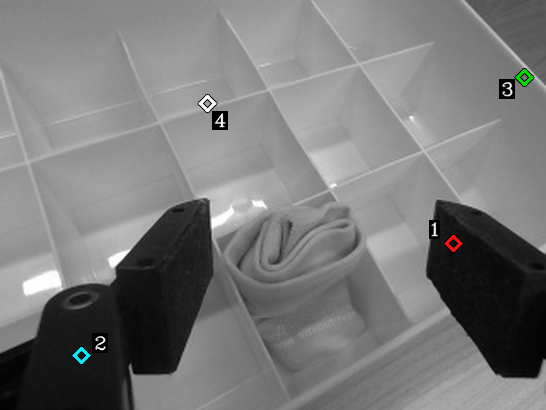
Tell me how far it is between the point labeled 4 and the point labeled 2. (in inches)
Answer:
approximately 8.0 inches
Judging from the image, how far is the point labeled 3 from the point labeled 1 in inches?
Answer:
approximately 5.8 inches
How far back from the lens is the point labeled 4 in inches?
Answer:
approximately 9.4 inches
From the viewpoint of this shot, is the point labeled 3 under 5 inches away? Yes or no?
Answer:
no
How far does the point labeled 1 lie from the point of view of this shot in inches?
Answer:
approximately 3.5 inches
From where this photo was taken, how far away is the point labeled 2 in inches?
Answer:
approximately 2.2 inches
